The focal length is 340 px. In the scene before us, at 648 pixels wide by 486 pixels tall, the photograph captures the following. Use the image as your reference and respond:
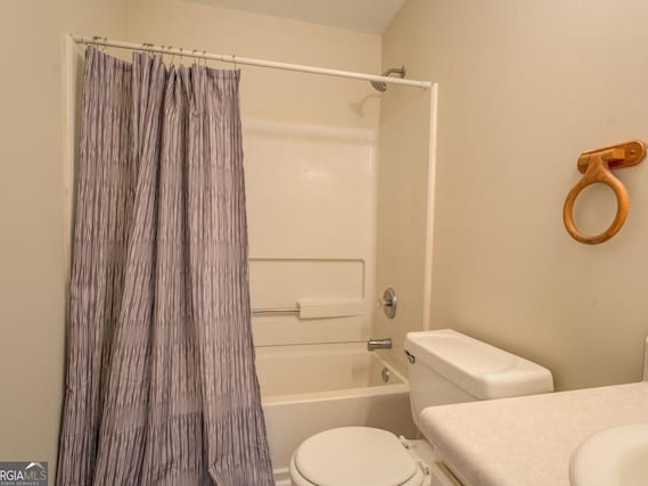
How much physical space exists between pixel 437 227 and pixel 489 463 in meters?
1.22

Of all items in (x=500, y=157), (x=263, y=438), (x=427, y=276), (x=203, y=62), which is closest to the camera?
(x=500, y=157)

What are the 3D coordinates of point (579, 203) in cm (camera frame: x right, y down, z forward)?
(67, -10, 85)

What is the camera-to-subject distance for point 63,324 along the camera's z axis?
120 cm

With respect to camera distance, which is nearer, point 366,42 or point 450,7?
point 450,7

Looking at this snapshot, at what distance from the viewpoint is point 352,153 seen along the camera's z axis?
2.20 meters

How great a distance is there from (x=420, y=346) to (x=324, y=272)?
3.62 feet

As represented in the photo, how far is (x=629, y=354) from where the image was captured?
73 centimetres

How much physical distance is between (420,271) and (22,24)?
1.63 m

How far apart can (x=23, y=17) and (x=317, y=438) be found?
1.54 meters

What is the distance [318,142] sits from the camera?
216 centimetres

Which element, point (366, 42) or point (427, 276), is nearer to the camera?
point (427, 276)

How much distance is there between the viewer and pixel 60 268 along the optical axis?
3.89 feet

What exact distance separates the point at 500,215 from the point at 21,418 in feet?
5.11

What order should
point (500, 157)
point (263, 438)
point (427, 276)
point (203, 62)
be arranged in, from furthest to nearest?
point (203, 62)
point (427, 276)
point (263, 438)
point (500, 157)

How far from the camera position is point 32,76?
0.99 meters

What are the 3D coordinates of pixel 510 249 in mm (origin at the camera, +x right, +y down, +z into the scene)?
(617, 22, 1091)

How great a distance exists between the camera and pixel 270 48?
2084mm

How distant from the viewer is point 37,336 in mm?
1038

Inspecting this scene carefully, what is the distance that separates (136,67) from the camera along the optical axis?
1292 mm

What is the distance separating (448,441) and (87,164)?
4.57 ft

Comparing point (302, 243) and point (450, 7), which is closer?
point (450, 7)

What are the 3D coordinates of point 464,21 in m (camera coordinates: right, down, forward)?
(0.57, -0.90, 1.35)
